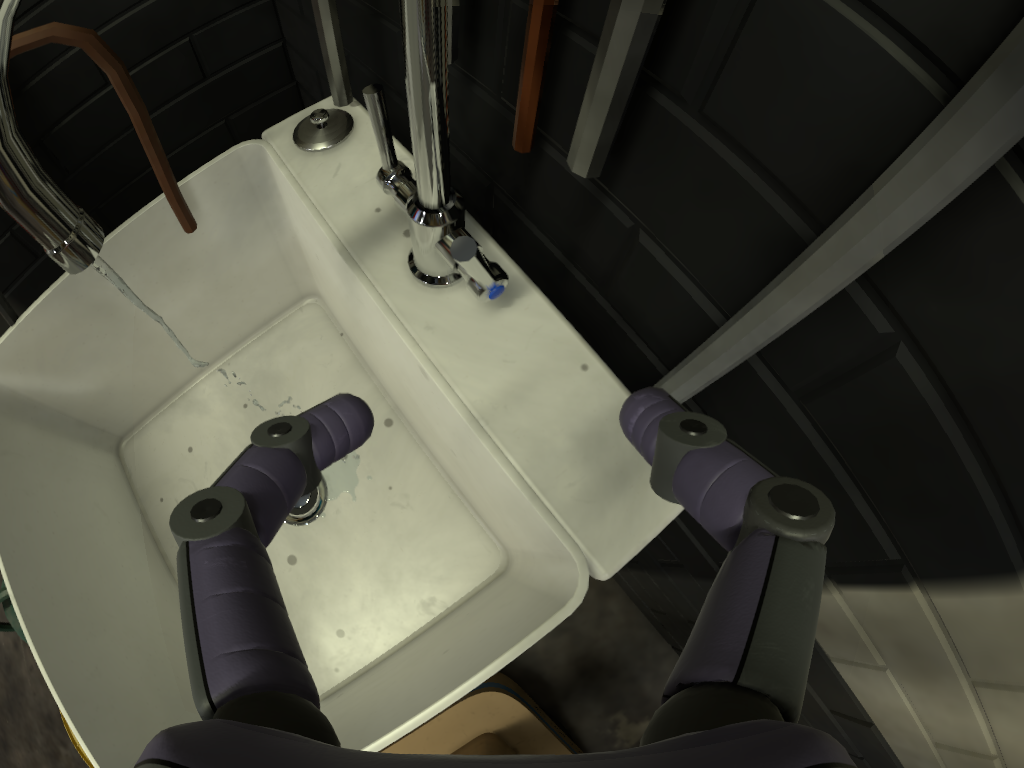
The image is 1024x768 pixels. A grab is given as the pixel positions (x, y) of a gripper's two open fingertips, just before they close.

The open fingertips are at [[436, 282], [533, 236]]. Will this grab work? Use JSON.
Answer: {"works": false, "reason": "off_balance"}

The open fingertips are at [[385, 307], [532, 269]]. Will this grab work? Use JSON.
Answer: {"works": false, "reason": "off_balance"}

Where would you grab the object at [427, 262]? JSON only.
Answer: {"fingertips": [[382, 251], [499, 229]]}

